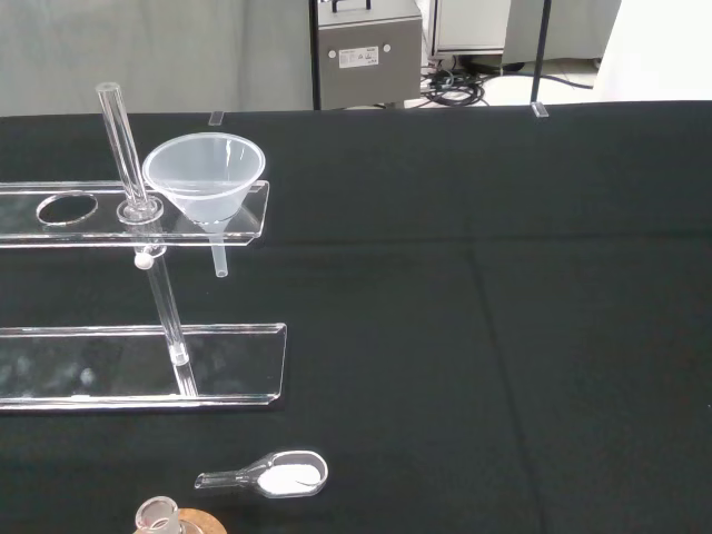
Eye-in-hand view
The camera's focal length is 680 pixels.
Which one is deeper in the image, the spot at (x=640, y=339) or the spot at (x=686, y=38)? Answer: spot at (x=686, y=38)
between the spot at (x=172, y=510) and the spot at (x=279, y=128) which is further from camera Answer: spot at (x=279, y=128)
Does the spot at (x=235, y=219) lie beyond 10 inches of the camera? Answer: yes
Calculate the distance from the spot at (x=572, y=457) to the spot at (x=172, y=510). Give it in inches. Answer: 12.7
Let me know the depth of the spot at (x=542, y=218). Give it in inches. Answer: 32.9
What's the distance from my viewpoint to the spot at (x=572, y=457) in inches? Answer: 22.6
